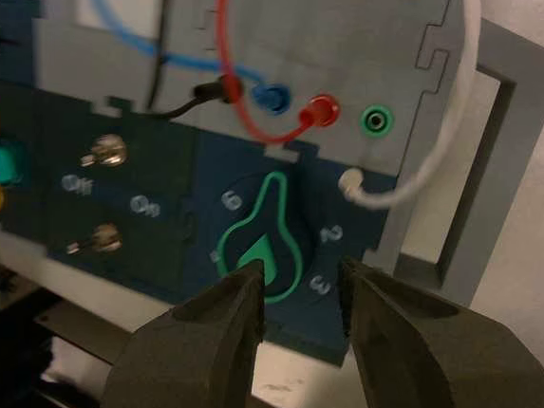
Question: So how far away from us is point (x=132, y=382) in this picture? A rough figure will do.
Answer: 7cm

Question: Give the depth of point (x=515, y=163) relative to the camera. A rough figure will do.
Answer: 16cm

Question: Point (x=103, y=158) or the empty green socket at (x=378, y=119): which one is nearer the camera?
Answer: The empty green socket at (x=378, y=119)

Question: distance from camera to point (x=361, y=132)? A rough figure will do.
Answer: 17cm

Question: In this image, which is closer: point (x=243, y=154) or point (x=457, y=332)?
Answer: Point (x=457, y=332)

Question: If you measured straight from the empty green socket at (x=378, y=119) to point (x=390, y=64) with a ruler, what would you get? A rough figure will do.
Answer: 2cm

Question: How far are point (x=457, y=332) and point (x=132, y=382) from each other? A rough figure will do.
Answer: 6cm

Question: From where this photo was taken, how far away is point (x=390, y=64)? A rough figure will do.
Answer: 16cm

